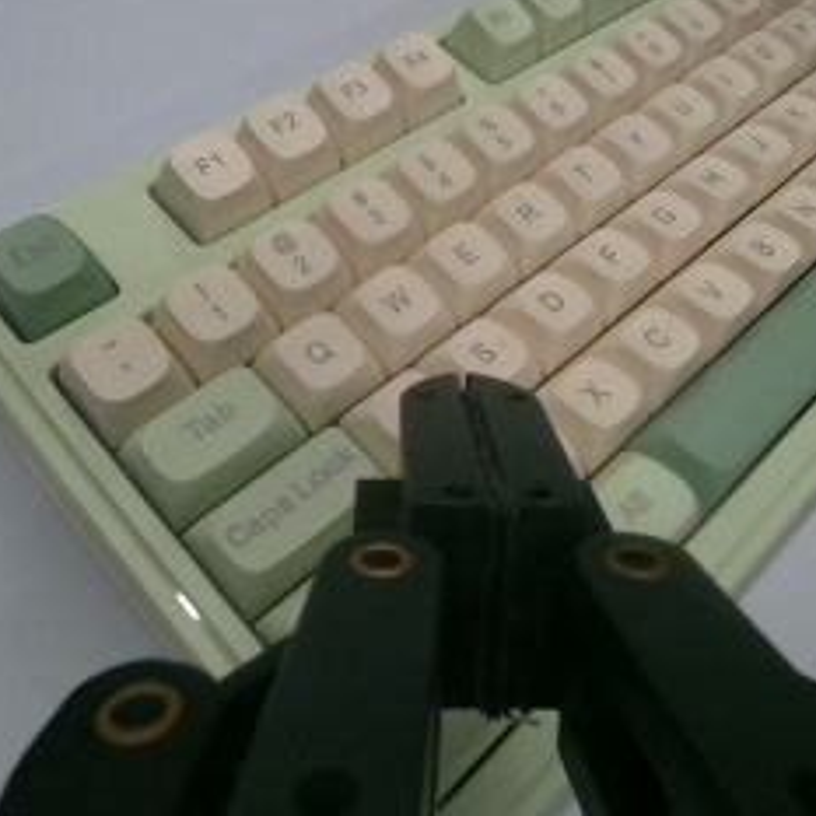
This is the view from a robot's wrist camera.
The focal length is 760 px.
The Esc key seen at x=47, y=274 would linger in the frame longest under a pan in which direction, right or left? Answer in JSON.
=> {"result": "left"}
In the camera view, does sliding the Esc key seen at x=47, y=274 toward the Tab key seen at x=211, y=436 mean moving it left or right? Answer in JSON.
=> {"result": "right"}
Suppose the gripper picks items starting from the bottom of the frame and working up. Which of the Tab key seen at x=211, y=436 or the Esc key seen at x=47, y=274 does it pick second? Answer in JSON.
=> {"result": "the Esc key"}
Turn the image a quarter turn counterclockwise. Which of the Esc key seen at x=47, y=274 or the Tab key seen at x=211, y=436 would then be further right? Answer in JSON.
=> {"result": "the Tab key"}
